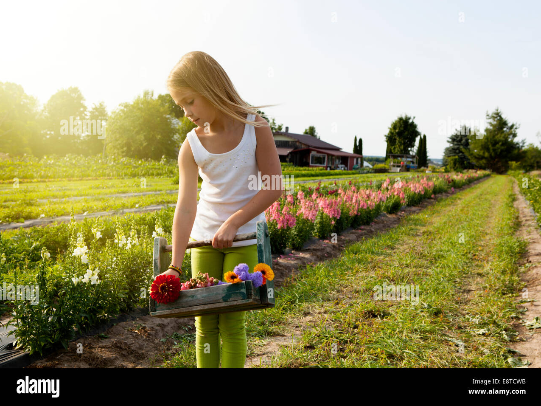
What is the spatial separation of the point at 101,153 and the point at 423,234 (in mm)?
28730

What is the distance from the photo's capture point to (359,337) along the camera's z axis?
10.3 ft

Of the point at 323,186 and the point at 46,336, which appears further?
the point at 323,186

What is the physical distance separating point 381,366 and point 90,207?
7.69 m

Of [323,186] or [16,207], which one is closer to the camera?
[16,207]

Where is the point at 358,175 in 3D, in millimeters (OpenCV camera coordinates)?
(8062, -2499, 32298)

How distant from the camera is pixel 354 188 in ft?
30.9

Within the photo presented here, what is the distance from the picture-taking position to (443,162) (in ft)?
208

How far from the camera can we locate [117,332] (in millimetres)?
3147

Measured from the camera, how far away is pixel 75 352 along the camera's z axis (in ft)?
9.15

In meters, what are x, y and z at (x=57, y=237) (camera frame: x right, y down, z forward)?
(-3.08, 0.50, 5.12)

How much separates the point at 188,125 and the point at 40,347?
31.3m

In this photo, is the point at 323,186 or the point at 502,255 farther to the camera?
the point at 323,186

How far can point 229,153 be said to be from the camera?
1738mm

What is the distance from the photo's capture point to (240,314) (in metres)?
1.79

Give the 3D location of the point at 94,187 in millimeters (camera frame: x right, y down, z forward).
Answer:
(-6279, -537, 12629)

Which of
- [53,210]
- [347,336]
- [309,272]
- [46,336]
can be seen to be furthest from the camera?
[53,210]

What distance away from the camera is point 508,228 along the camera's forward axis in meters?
8.29

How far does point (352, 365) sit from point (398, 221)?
7.83 m

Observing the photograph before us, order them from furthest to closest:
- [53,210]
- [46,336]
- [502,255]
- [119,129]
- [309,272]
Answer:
[119,129] > [53,210] > [502,255] > [309,272] > [46,336]

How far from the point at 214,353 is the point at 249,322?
1.69 m

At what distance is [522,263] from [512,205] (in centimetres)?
924

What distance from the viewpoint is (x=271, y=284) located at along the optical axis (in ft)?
5.16
